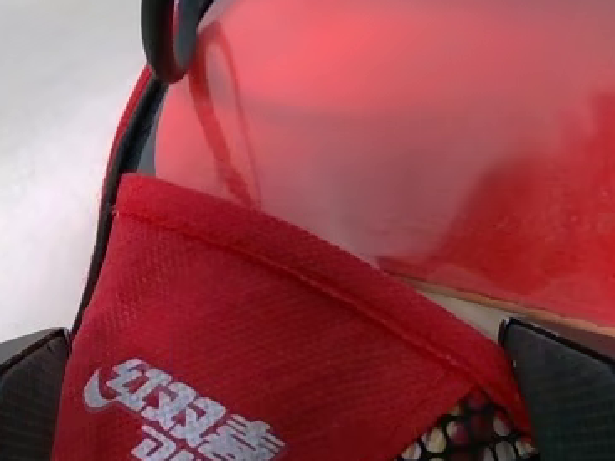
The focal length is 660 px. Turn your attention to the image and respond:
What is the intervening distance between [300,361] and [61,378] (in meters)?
0.037

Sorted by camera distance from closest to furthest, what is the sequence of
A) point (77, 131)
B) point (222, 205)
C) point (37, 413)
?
point (37, 413) < point (222, 205) < point (77, 131)

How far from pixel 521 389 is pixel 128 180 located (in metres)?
0.081

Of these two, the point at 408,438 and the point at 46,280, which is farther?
the point at 46,280

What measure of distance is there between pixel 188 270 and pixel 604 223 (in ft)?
0.228

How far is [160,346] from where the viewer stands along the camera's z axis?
0.344 ft

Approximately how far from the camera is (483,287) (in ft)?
0.390

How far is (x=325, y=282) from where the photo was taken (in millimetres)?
109

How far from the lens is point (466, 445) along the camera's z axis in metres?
0.099

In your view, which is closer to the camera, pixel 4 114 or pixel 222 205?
pixel 222 205

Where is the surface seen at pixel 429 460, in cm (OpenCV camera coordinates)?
(1.8, 3.4, 9.8)

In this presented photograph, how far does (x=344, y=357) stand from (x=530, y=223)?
4.2 centimetres

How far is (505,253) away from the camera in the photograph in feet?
0.391

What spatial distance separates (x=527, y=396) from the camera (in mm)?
96

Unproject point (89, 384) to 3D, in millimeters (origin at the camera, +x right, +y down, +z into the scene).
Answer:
(-36, 26, 105)

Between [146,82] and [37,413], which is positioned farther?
[146,82]

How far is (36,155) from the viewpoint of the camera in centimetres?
17.5

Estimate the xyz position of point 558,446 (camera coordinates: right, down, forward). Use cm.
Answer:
(3.2, 2.8, 8.7)

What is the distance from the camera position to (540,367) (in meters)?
0.092

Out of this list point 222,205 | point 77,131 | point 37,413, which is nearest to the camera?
point 37,413

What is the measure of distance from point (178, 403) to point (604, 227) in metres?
0.075

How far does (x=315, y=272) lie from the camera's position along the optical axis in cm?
11.0
